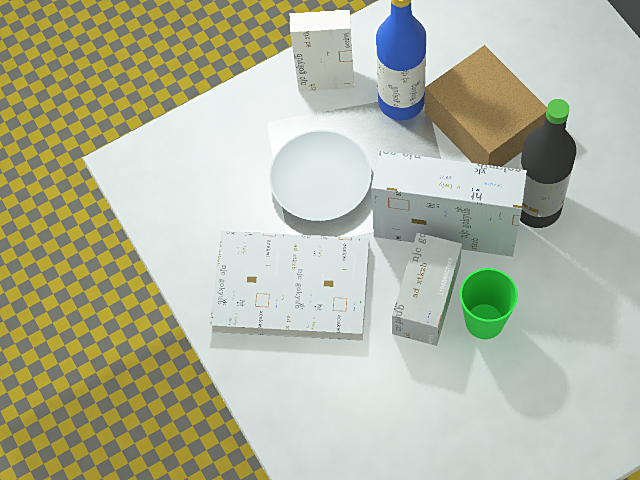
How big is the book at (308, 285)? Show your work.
Actual size ≈ 22.8 cm
Endpoints: (215, 281), (365, 289)
Size in the image = √((365 - 215)² + (289 - 281)²) = 150 px
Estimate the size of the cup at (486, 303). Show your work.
Actual size ≈ 8.4 cm
Endpoints: (461, 303), (516, 303)
Size in the image = 516 - 461 = 55 px
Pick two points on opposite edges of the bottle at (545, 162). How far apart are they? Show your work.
Actual size ≈ 7.4 cm
Endpoints: (521, 156), (571, 169)
Size in the image = √((571 - 521)² + (169 - 156)²) = 52 px
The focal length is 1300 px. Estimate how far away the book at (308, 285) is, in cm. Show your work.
Depth = focal length × actual size / size in the image = 1300 × 22.8 / 150 = 197.6 cm
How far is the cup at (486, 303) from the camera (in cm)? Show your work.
Depth = focal length × actual size / size in the image = 1300 × 8.4 / 55 = 198.5 cm
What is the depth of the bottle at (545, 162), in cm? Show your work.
Depth = focal length × actual size / size in the image = 1300 × 7.4 / 52 = 185.0 cm
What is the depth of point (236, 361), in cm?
195.2
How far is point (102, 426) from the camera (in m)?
2.659
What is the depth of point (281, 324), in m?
1.941
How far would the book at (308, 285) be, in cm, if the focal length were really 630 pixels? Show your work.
Depth = focal length × actual size / size in the image = 630 × 22.8 / 150 = 95.8 cm
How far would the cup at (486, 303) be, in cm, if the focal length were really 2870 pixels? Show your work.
Depth = focal length × actual size / size in the image = 2870 × 8.4 / 55 = 438.3 cm
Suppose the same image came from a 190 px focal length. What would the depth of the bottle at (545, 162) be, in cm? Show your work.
Depth = focal length × actual size / size in the image = 190 × 7.4 / 52 = 27.0 cm
